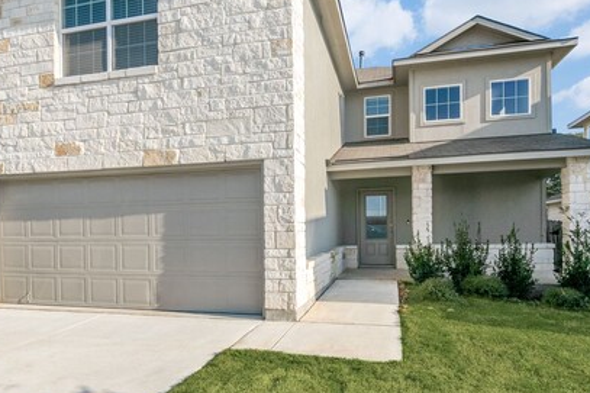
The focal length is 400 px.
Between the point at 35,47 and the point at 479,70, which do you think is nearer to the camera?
the point at 35,47

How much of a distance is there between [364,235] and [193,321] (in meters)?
7.08

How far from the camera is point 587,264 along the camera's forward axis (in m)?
7.55

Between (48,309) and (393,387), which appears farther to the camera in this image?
(48,309)

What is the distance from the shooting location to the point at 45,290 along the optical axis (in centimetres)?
714

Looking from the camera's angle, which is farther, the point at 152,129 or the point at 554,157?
the point at 554,157

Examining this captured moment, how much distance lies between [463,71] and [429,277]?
20.7ft

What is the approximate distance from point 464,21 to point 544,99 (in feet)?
10.3

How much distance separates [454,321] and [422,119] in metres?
7.19

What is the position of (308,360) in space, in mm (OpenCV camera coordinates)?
(136, 1718, 4432)

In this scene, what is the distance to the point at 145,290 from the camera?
6.63m

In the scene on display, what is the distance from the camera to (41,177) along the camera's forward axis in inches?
276

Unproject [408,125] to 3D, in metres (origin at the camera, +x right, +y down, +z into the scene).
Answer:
(3.71, -2.37, 13.20)

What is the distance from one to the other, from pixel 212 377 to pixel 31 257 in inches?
200

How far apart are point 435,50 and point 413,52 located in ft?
2.23

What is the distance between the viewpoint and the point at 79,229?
6889 mm

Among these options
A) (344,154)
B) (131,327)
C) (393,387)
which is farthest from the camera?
(344,154)

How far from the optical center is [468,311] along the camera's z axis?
6.71 metres

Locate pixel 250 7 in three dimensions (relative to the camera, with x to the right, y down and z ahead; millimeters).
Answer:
(-676, -2848, 5881)

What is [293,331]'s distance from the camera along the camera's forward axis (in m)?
5.53

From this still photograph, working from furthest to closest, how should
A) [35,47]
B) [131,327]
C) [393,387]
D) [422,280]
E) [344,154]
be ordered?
[344,154] > [422,280] > [35,47] > [131,327] > [393,387]

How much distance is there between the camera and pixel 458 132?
11602 mm

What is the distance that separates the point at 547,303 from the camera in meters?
7.32
